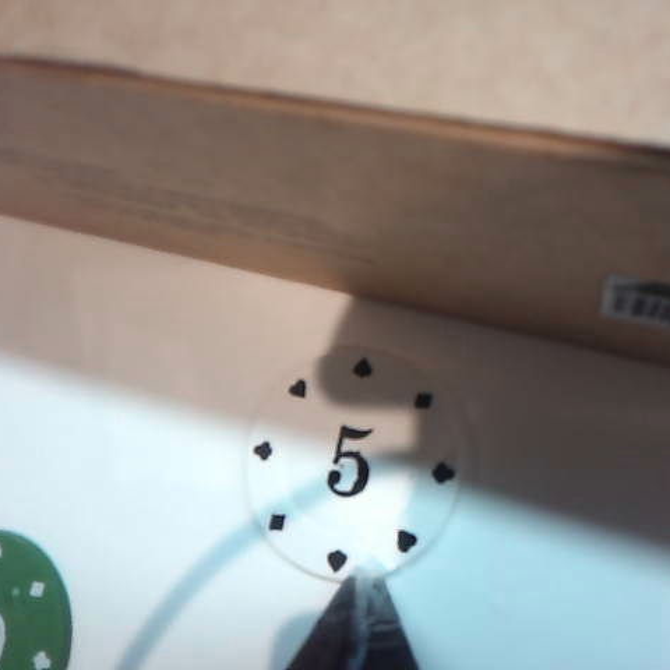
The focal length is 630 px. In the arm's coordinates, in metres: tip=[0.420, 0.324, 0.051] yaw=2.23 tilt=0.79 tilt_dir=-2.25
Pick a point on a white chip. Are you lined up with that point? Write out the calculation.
White chip: pixel (348, 466)
Going straight down, the gripper lands at: (383, 570)
Error right in the picture ≈ -0.006 m
Error up in the picture ≈ 0.016 m
Picture right, in the arm's axes = (cos(yaw), sin(yaw)) = (cos(2.23), sin(2.23)) = (-0.612, 0.790)
Picture up, in the arm's axes = (-sin(yaw), cos(yaw)) = (-0.790, -0.612)
Move = error right * picture right + error up * picture up = -0.006 * (-0.612, 0.790) + 0.016 * (-0.790, -0.612) = (-0.009, -0.015) m
Goal = tip + move = (0.420, 0.324) + (-0.009, -0.015) = (0.411, 0.309) m
Length of the move = sqrt((-0.009)^2 + (-0.015)^2) = 0.017 m
Lined up (within 0.02 m)? 0.017 < 0.02, so yes
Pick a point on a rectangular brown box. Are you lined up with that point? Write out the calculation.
Rectangular brown box: pixel (387, 194)
Going straight down, the gripper lands at: (383, 570)
Error right in the picture ≈ 0.015 m
Error up in the picture ≈ 0.041 m
Picture right, in the arm's axes = (cos(yaw), sin(yaw)) = (cos(2.23), sin(2.23)) = (-0.612, 0.790)
Picture up, in the arm's axes = (-sin(yaw), cos(yaw)) = (-0.790, -0.612)
Move = error right * picture right + error up * picture up = 0.015 * (-0.612, 0.790) + 0.041 * (-0.790, -0.612) = (-0.042, -0.013) m
Goal = tip + move = (0.420, 0.324) + (-0.042, -0.013) = (0.378, 0.311) m
Length of the move = sqrt((-0.042)^2 + (-0.013)^2) = 0.044 m
Lined up (within 0.02 m)? 0.044 >= 0.02, so no
